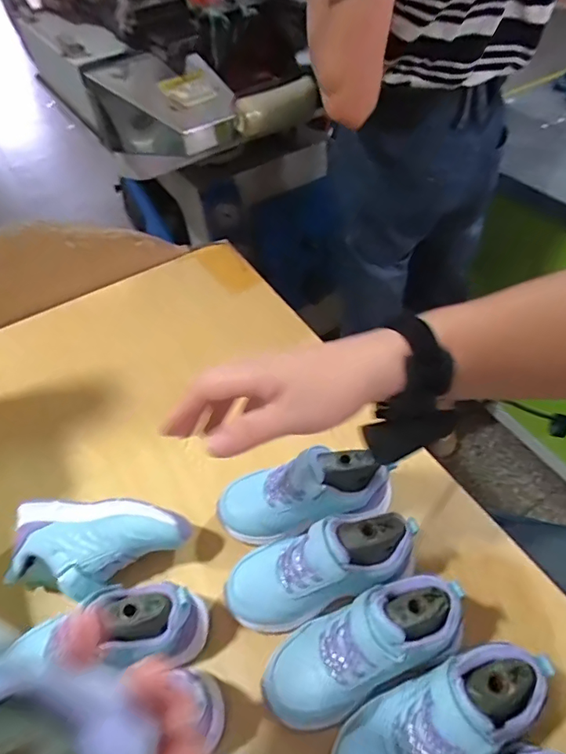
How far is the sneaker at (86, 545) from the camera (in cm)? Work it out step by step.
Edges: (15, 534), (192, 532)
Actual size across the line of sight ≈ 16.7 cm
Size in pixels = √((192 - 15)² + (534 - 532)²) = 177 px
Focal length ≈ 500 px
Distance from the camera = focal length × actual size / size in pixels = 500 × 16.7 / 177 = 47.2 cm
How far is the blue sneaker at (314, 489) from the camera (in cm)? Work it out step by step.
Edges: (217, 514), (389, 469)
Actual size across the line of sight ≈ 17.0 cm
Size in pixels = √((389 - 217)² + (514 - 469)²) = 178 px
Distance from the camera = focal length × actual size / size in pixels = 500 × 17.0 / 178 = 47.8 cm
